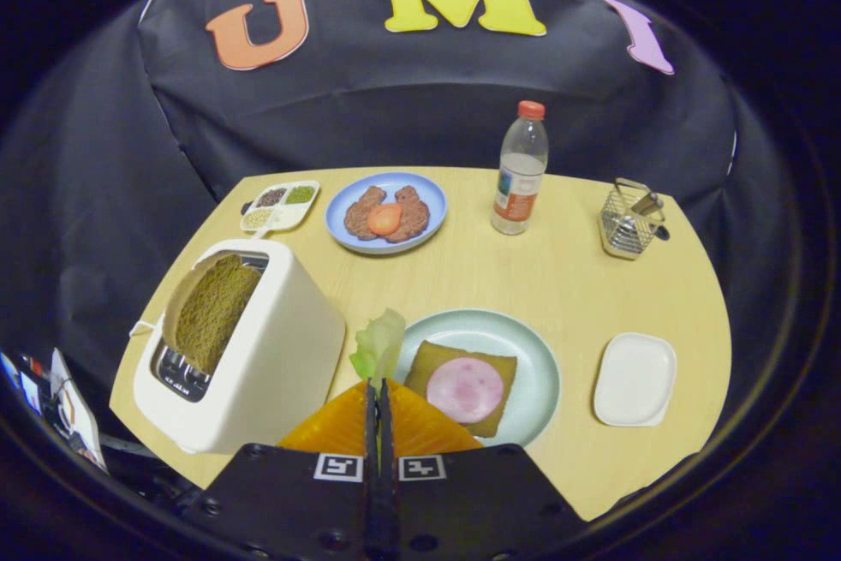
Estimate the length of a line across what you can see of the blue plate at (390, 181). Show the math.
Actual size ≈ 20.5 cm
Edges: (325, 213), (445, 213)
Apparent size = 445 - 325 = 120 px
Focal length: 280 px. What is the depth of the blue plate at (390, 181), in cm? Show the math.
Depth = focal length * actual size / apparent size = 280 * 20.5 / 120 = 47.8 cm
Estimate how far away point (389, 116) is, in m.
0.58
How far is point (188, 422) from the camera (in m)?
0.11
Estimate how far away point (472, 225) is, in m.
0.43
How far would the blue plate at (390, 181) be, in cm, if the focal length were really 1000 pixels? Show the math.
Depth = focal length * actual size / apparent size = 1000 * 20.5 / 120 = 170.8 cm
